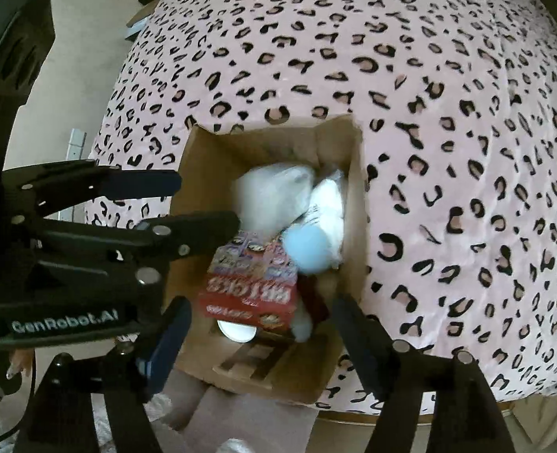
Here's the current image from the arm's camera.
What's the distance to the point at (x=142, y=83) from the camera position? Answer: 46.7 cm
Please tell me the depth of the point at (x=252, y=122) as seen from the camera. Answer: 36.6 cm
At what distance from the camera does the point at (x=124, y=120) appear? Answer: 47.6 cm
